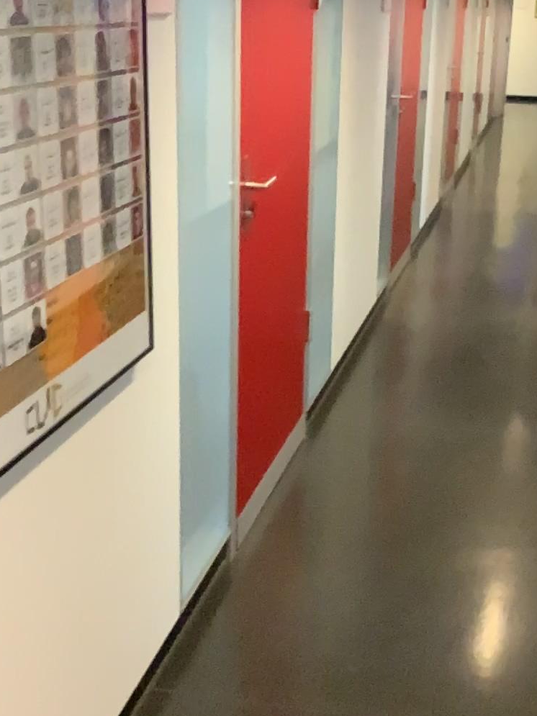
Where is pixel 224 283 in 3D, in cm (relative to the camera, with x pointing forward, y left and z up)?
(309, 12, 20)

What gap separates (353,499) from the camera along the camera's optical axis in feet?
12.3

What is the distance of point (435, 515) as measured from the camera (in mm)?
3623

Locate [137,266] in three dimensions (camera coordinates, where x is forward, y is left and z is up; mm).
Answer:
(2309, 256, 180)

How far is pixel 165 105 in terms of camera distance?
229cm

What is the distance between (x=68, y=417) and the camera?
2044 millimetres

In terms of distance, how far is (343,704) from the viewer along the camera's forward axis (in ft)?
8.65

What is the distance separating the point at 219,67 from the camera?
2.89 meters

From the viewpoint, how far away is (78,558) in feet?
7.16

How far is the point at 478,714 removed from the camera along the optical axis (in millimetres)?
2597

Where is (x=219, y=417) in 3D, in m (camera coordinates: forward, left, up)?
(3.16, 0.13, -0.16)

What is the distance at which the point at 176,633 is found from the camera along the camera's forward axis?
2.92 metres
